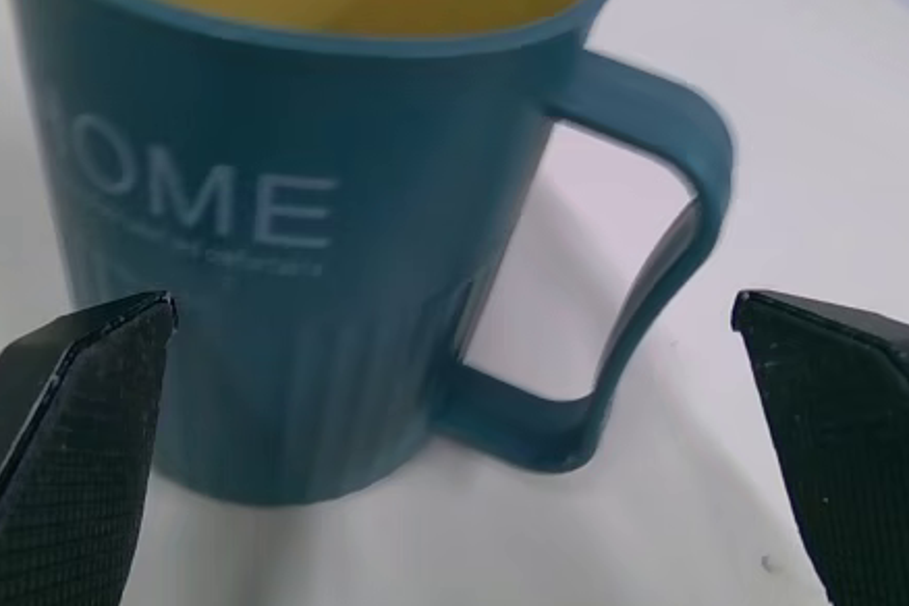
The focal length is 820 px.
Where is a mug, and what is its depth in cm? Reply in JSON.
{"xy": [260, 42], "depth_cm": 8.1}
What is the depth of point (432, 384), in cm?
13.5
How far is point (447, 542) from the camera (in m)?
0.145
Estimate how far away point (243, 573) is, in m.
0.135
